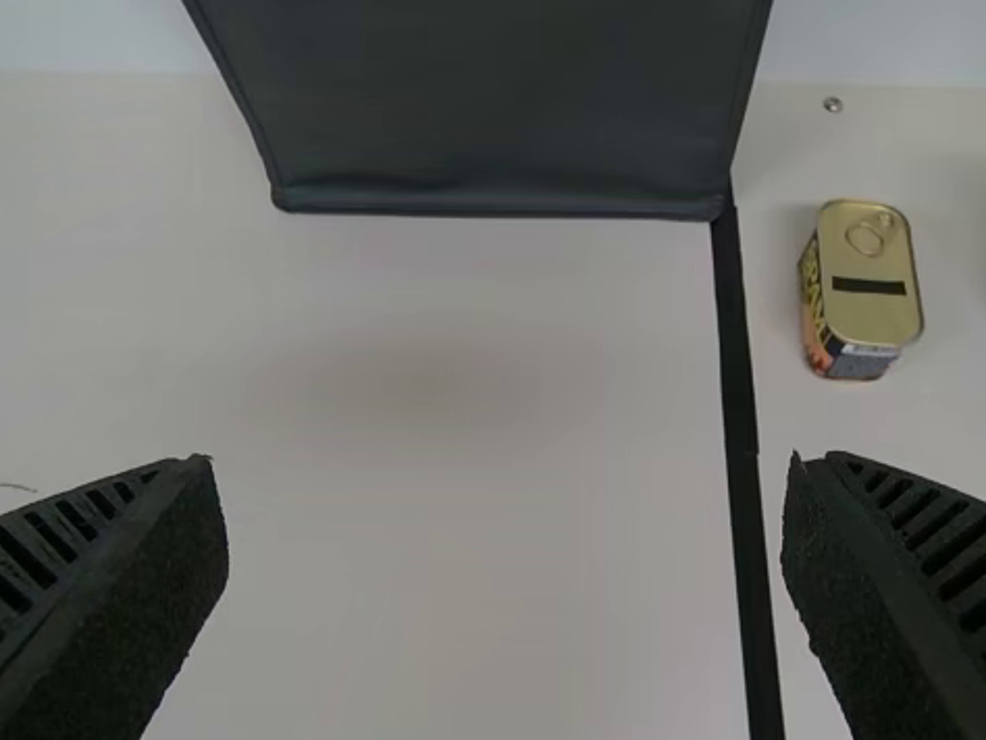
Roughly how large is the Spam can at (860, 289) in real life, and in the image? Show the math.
Physical size ≈ 11.0 cm
Edges: (855, 201), (866, 380)
Apparent size = √((866 − 855)² + (380 − 201)²) = 179 px
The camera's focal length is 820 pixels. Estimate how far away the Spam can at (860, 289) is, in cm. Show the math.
Distance = focal length × physical size / apparent size = 820 × 11.0 / 179 = 50.4 cm
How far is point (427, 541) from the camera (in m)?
0.45
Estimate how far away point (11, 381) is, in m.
0.49
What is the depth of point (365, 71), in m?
0.45
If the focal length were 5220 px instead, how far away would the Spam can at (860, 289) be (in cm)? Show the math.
Distance = focal length × physical size / apparent size = 5220 × 11.0 / 179 = 320.8 cm
